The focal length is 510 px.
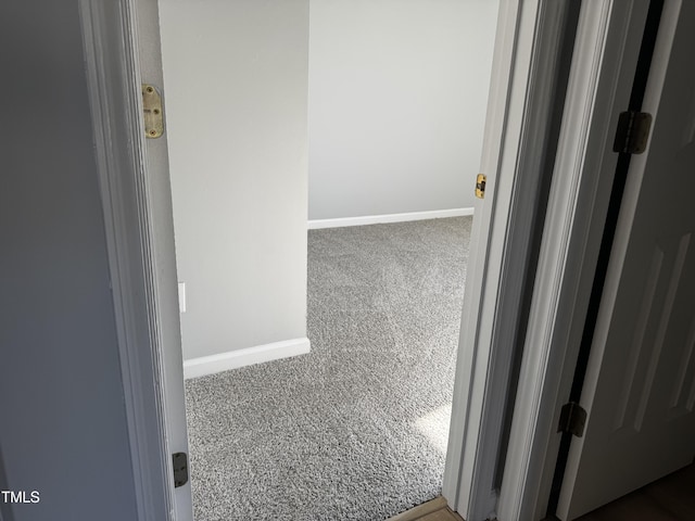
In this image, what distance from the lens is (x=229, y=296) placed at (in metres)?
2.14

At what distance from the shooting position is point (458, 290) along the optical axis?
3.25m

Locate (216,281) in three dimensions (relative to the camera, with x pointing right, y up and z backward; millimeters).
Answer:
(-538, -87, -2092)

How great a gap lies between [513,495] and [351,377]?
93cm

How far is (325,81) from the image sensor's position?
4105mm

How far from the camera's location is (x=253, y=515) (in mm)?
1498

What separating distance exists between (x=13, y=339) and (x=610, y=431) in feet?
4.81

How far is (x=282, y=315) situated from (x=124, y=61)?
165 cm

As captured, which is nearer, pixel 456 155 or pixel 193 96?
pixel 193 96

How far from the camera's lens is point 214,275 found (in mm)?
2078

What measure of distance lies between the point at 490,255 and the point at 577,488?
30.0 inches

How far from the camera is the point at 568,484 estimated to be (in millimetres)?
1456

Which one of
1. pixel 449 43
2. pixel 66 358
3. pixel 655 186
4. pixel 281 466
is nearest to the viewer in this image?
pixel 66 358

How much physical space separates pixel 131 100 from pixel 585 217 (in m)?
0.96

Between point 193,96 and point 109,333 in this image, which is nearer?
point 109,333

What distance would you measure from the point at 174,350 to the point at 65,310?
31 centimetres

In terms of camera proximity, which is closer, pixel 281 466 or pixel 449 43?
pixel 281 466

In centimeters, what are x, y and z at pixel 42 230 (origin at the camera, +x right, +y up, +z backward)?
(-44, 4, -74)

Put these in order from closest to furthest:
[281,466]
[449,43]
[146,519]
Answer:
1. [146,519]
2. [281,466]
3. [449,43]

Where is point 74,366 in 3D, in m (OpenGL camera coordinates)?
(-0.44, -0.17, -0.81)

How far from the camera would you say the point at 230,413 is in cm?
196

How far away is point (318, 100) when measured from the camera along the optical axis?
4.13 m

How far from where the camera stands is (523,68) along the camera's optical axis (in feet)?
3.53
